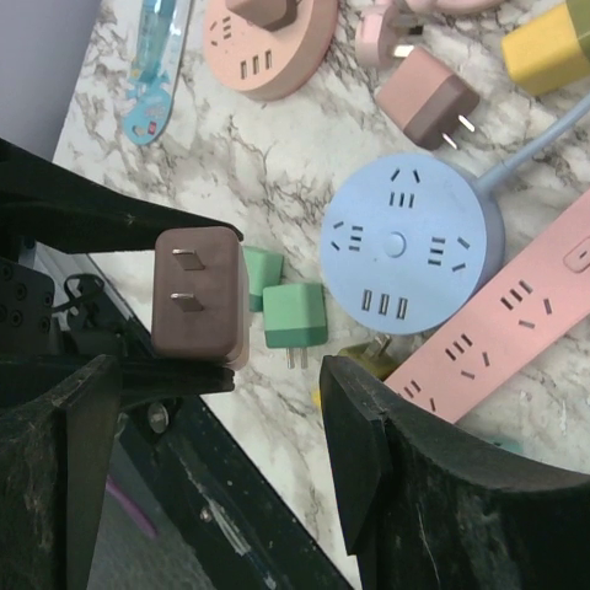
**Question:** If a divider is placed between the teal plug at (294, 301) and the round blue socket, on which side of it in the image does the teal plug end up, left or right?
(1) right (2) left
**Answer:** 2

**Question:** Bucketing x into two bins where bin 0 is the right half, which does the round blue socket fall in, column 1 or column 0?
(1) column 1 (2) column 0
**Answer:** 2

